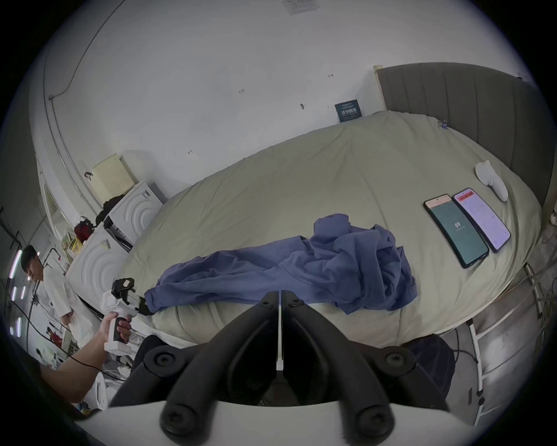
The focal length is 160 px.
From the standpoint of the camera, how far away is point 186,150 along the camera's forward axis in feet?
3.930

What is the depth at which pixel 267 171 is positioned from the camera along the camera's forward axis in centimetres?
70.5

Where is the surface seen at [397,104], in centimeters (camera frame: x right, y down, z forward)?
(69.6, -69.6, 62.8)

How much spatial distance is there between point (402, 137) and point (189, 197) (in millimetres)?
1220

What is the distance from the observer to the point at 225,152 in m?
1.213

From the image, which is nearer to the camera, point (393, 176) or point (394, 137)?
point (393, 176)

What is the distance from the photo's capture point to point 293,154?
2.428ft

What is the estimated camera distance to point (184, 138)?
1127 mm

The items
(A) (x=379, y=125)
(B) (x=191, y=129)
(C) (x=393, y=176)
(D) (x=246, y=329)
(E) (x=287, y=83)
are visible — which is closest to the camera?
(D) (x=246, y=329)

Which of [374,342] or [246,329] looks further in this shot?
[374,342]

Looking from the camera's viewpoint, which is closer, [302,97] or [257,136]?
[302,97]

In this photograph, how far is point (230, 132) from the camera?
1107 mm

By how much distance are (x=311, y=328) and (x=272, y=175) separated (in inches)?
24.60

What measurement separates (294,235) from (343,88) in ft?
3.759

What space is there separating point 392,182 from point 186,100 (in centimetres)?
142.3

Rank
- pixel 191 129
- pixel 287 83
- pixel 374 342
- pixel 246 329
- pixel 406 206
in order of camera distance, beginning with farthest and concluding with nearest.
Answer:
1. pixel 191 129
2. pixel 287 83
3. pixel 406 206
4. pixel 374 342
5. pixel 246 329

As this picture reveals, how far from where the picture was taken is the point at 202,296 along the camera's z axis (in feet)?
0.942

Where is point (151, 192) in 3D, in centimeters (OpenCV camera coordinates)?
(-128.5, -31.2, 133.0)

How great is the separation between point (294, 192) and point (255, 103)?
918mm

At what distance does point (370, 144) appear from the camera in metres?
0.501

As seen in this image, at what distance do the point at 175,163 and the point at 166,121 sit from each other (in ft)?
1.349

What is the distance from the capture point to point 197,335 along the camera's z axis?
265mm

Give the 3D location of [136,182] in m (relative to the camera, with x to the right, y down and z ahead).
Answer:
(-1.603, -0.462, 1.363)
